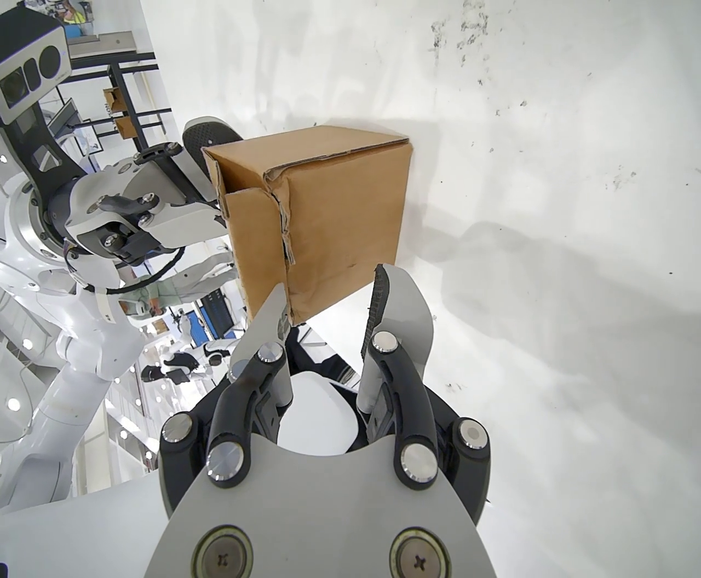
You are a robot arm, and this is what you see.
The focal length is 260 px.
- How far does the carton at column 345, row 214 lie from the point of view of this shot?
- About 128 millimeters.
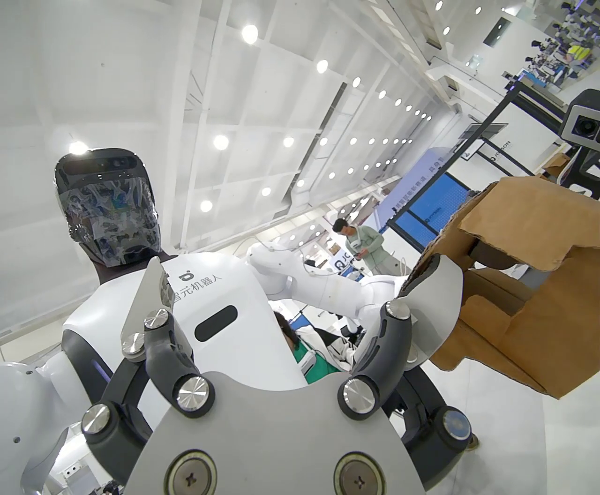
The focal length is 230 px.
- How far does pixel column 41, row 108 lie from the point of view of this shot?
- About 2117 millimeters.
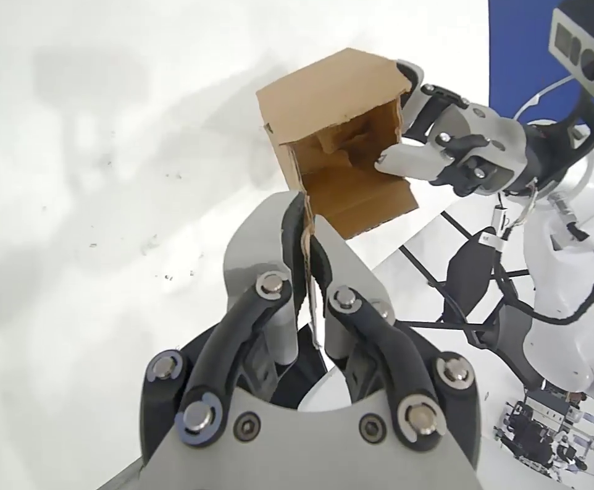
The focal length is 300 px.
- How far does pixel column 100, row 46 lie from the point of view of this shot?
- About 192 millimeters.
